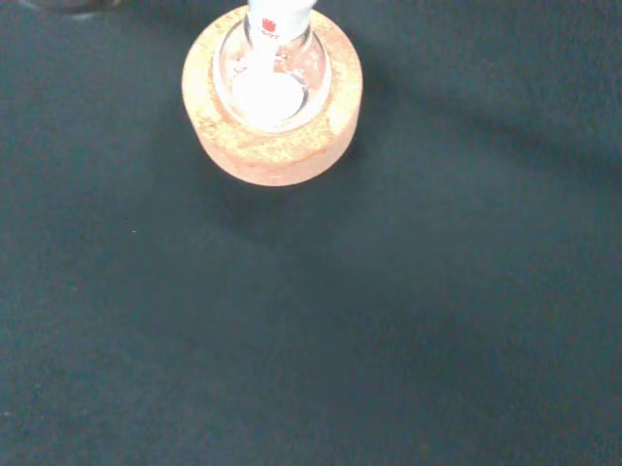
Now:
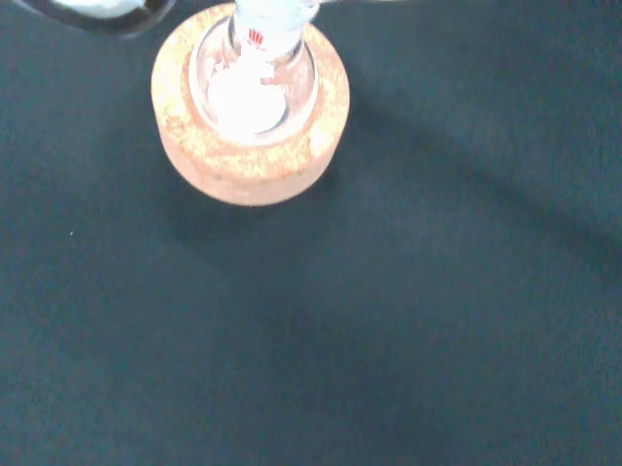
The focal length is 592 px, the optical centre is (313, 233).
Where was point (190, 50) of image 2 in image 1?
[212, 56]
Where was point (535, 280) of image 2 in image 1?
[563, 220]
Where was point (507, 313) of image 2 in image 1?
[537, 255]
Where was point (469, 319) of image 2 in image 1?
[501, 265]
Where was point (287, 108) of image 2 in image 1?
[305, 93]
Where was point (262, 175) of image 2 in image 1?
[289, 158]
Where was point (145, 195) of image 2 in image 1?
[191, 189]
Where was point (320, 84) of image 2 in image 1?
[332, 66]
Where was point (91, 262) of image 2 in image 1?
[153, 254]
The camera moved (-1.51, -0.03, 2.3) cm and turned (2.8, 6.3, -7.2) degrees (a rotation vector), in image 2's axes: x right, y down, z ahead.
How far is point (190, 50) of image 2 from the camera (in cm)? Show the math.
In image 1: (212, 56)
Lens distortion: small
With the camera's turn undone = (212, 56) rotated by (-2.8, -6.3, 7.2) degrees = (167, 68)
Shift in x = 167 − 190 = -23 px
Pixels from centre = 167 − 313 = -146 px
Depth = (focal length × move right − pixels from centre × move ahead) / shift = (592 × (-1.51) − (-146) × 2.3) / (-23) = (-893.92 − (-335.8)) / (-23) = -558.12 / (-23) = 24.3 cm
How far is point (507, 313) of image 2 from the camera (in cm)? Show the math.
In image 1: (537, 255)
Lens distortion: small
With the camera's turn undone = (537, 255) rotated by (-2.8, -6.3, 7.2) degrees = (460, 306)
Shift in x = 460 − 507 = -47 px
Pixels from centre = 460 − 313 = 147 px
Depth = (focal length × move right − pixels from centre × move ahead) / shift = (592 × (-1.51) − 147 × 2.3) / (-47) = (-893.92 − 338.1) / (-47) = -1232.02 / (-47) = 26.2 cm
